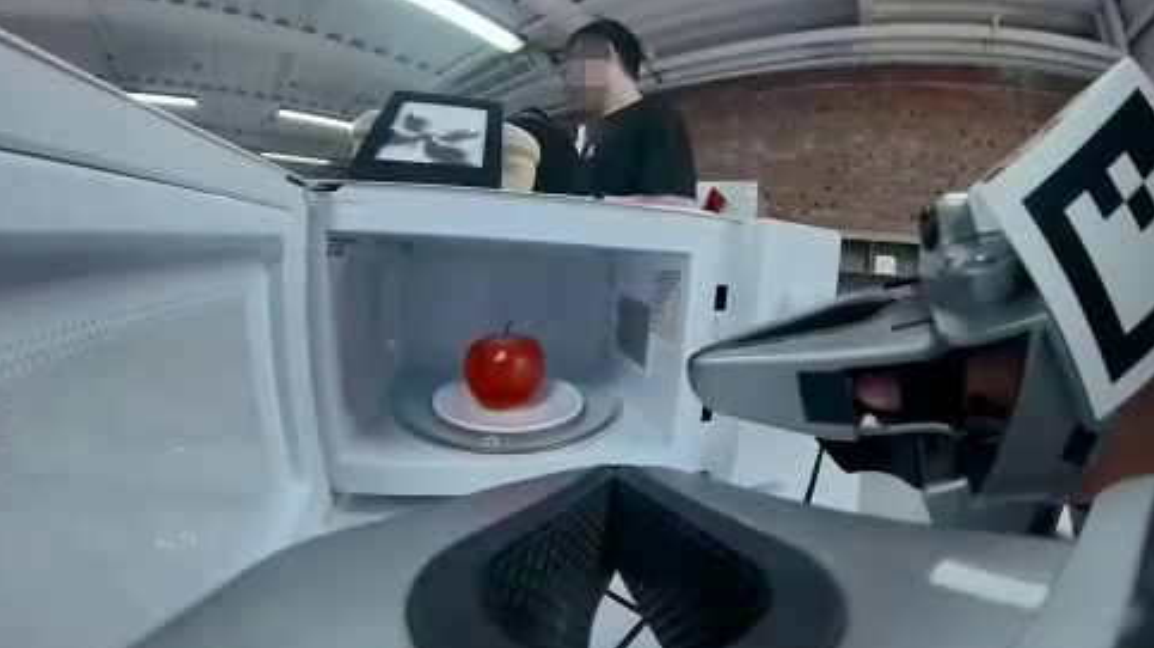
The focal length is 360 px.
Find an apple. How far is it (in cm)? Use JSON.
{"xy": [505, 367], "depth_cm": 31.8}
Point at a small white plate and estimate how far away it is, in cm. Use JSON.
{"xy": [557, 405], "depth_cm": 35.4}
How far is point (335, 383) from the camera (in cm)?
22.4
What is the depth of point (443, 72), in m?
3.04
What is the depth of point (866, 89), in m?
2.01
